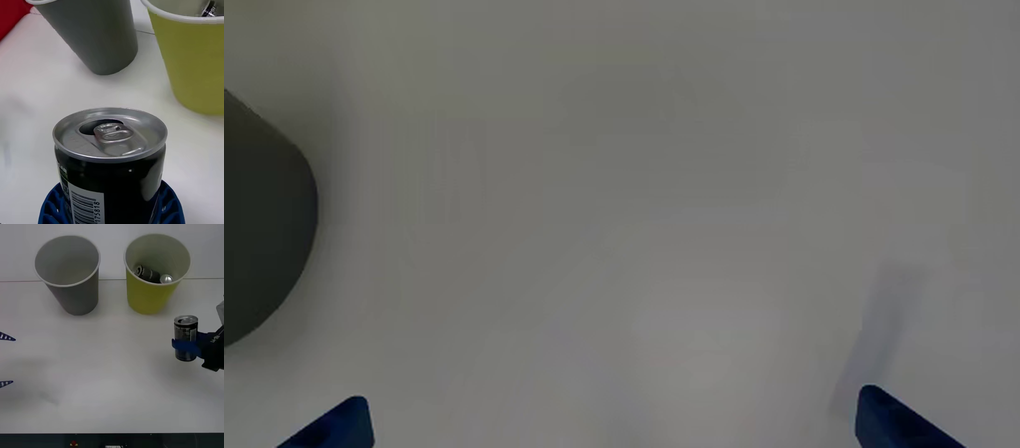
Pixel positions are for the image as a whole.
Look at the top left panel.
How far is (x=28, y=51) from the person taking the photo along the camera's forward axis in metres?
0.697

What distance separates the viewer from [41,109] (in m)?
0.516

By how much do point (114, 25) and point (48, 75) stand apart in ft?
0.968

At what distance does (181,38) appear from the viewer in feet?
0.664

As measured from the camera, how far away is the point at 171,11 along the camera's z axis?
318 millimetres

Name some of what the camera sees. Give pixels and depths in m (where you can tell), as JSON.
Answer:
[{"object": "gray bin", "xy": [86, 20], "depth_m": 0.349}, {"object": "can", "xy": [109, 174]}]

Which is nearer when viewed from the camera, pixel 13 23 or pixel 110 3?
pixel 110 3

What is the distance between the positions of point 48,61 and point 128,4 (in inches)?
13.48

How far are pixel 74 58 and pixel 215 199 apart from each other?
1.671ft

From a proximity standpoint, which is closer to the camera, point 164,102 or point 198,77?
point 198,77

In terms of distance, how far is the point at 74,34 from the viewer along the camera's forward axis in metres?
0.378

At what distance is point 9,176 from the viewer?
1.439ft

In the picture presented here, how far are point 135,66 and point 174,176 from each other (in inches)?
11.21

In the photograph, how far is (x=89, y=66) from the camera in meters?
0.488

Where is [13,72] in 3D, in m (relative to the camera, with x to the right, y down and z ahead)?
(-0.358, -0.143, 0.663)

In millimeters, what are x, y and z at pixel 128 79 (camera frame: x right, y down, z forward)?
(41, -81, 463)

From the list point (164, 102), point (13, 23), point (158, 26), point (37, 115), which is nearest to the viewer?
point (158, 26)

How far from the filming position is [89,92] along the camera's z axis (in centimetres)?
48.7
